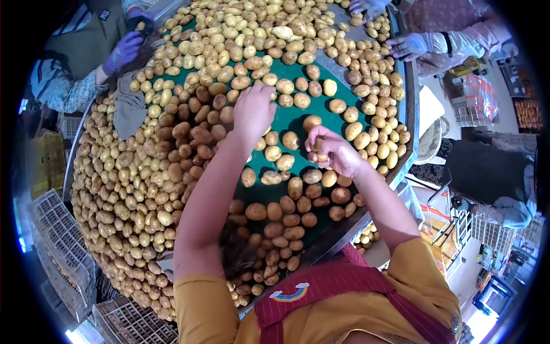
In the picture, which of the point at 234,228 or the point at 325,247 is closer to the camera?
the point at 234,228

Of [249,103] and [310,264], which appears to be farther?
[310,264]

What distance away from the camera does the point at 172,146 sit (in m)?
0.40

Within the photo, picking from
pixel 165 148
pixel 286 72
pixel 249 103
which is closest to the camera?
pixel 249 103

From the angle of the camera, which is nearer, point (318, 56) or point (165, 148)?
point (165, 148)

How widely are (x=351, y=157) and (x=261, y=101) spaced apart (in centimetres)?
20.4

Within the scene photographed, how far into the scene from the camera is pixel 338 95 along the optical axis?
1.474ft

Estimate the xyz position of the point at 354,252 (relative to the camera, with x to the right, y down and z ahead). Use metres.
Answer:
(0.243, 0.255, 0.501)

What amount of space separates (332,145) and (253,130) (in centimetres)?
15.0

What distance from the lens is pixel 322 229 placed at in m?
0.49

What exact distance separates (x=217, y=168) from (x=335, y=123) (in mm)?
335

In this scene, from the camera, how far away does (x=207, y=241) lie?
10.37 inches

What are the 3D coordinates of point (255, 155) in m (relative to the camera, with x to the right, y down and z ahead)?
(-0.065, -0.050, 0.451)

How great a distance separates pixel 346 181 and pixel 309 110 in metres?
0.21

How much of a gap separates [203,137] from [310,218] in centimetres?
34.1

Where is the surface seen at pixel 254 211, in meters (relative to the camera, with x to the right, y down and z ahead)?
(-0.065, 0.090, 0.430)

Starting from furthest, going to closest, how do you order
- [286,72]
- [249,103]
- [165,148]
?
[286,72]
[165,148]
[249,103]

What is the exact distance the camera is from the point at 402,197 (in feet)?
2.03

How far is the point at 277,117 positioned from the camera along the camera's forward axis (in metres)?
0.45

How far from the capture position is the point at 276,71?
43.2 centimetres

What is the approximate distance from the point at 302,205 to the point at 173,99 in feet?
1.53

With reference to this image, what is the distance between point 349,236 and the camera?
0.41 metres

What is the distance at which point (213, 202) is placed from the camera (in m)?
0.28
